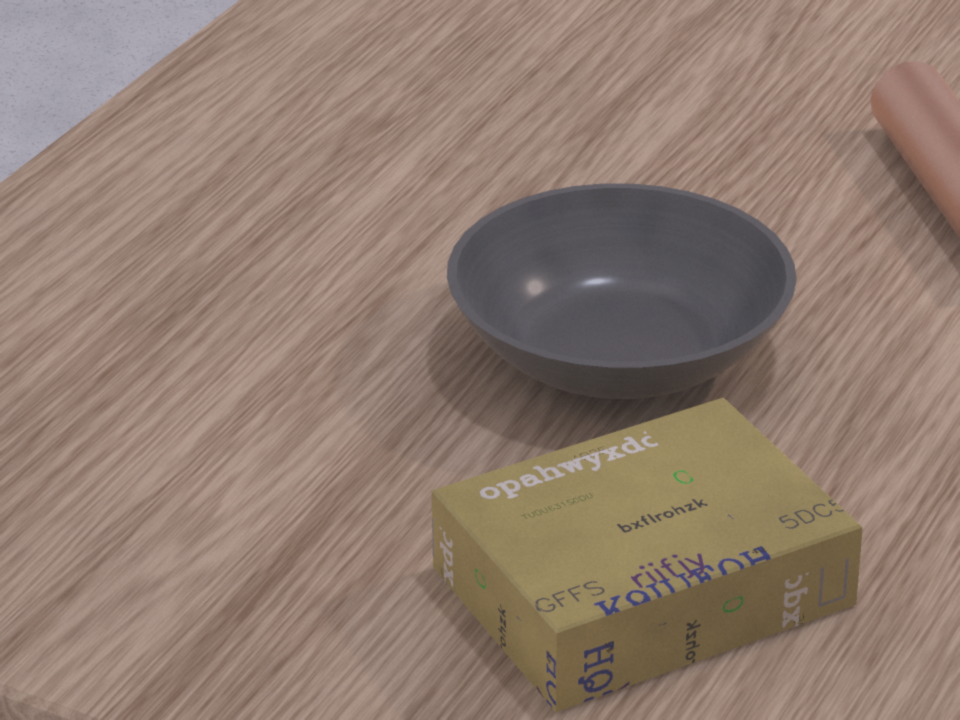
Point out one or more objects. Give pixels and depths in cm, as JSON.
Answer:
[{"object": "bowl", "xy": [621, 287], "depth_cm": 89.6}]

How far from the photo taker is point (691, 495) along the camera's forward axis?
30.12 inches

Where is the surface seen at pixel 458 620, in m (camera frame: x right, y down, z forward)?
(-0.006, 0.070, 0.765)

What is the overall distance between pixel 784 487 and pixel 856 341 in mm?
122

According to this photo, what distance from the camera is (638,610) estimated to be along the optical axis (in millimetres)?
728

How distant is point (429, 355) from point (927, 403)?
0.499 ft

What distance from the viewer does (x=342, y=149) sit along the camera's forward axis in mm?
982

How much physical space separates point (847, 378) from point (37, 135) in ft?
5.565

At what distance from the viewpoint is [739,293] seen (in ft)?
2.878

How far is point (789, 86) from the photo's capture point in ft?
3.337

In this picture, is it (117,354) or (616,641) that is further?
(117,354)

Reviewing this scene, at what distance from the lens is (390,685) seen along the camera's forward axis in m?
0.743

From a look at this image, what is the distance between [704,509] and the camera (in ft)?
2.493

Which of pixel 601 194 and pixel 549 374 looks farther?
pixel 601 194

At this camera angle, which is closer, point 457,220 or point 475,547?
point 475,547

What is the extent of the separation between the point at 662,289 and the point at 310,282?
0.113 meters

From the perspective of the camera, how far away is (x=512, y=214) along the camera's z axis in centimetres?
88.9

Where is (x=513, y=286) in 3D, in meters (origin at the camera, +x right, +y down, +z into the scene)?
(0.010, -0.023, 0.885)
